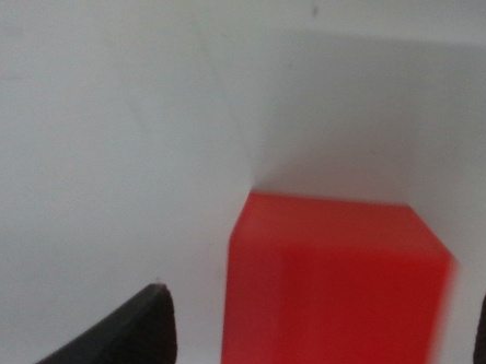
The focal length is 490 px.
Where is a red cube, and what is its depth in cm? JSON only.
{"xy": [336, 290], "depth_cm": 11.5}
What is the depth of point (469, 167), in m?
0.14
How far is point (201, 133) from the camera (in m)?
0.14
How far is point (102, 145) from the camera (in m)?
0.14
